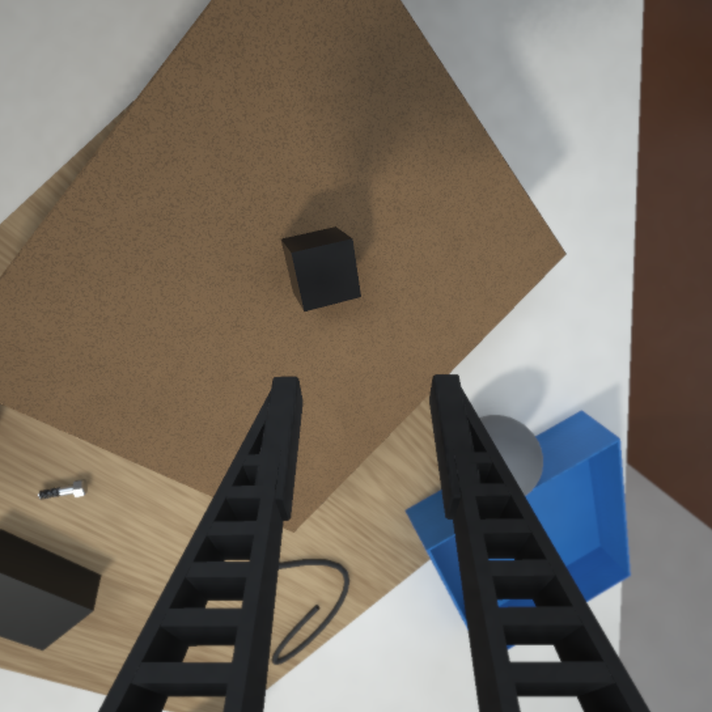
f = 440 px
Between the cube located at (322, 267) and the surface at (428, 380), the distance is 10.2 centimeters.
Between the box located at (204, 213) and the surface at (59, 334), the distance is 7.6 centimeters.
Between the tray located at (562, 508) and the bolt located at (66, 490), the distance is 44.1 centimeters.
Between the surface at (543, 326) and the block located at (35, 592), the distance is 39.2 centimeters.
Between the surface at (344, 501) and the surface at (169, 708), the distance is 27.0 centimeters.
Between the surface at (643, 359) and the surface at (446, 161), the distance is 190.1 centimeters.
